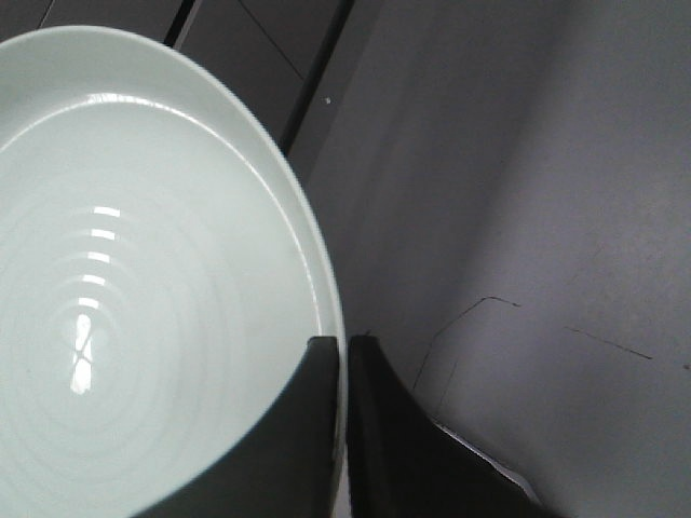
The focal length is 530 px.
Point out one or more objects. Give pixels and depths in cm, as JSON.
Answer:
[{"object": "plate", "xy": [130, 270], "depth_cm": 16.6}]

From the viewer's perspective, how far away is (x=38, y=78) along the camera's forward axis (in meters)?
0.17

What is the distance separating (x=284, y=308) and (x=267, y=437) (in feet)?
0.24

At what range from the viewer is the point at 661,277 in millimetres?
1016

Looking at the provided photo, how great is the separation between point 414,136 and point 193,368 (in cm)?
117.3

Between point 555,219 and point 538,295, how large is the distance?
6.44 inches

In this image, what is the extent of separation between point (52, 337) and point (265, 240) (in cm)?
7.6

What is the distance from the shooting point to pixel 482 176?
3.832 feet

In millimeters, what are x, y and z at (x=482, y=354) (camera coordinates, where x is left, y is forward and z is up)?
(-275, 1071, -229)

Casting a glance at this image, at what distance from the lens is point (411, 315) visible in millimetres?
1079

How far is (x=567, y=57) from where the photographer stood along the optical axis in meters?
1.21

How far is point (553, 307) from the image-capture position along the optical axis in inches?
41.81

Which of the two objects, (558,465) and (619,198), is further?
(619,198)

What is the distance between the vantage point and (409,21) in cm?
138.3

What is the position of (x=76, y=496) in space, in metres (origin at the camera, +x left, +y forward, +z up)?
(0.080, 0.159, -0.076)

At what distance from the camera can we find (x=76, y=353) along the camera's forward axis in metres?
0.17

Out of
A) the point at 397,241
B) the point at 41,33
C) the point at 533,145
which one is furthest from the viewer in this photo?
the point at 533,145
